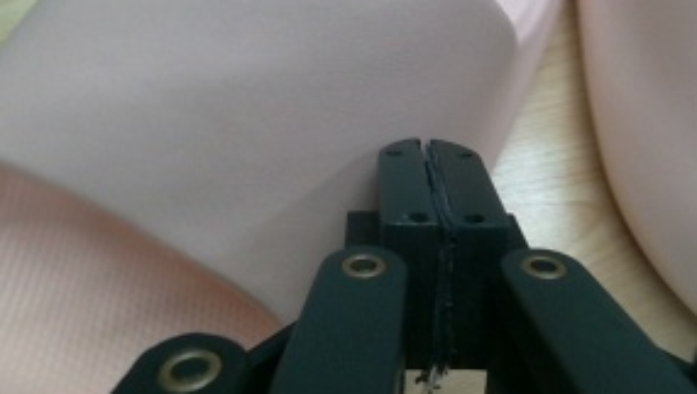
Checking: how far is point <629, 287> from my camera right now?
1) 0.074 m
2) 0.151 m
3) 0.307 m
2
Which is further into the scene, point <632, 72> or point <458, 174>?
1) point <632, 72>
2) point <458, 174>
1
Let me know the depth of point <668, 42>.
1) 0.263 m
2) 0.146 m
2
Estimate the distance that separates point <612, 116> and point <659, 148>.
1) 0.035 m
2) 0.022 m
2
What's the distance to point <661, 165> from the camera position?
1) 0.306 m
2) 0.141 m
2
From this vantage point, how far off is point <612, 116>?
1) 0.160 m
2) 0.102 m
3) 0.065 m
1
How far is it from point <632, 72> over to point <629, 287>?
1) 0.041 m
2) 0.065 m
2
